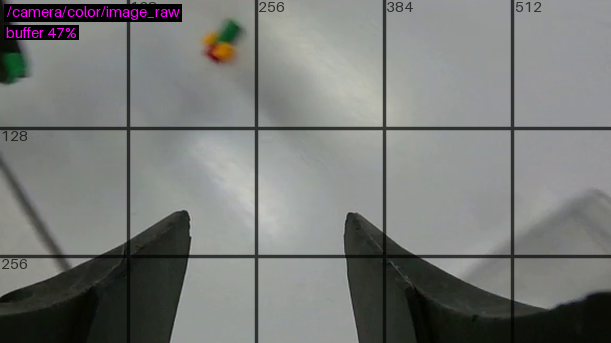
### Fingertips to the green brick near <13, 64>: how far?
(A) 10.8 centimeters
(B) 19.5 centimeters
B

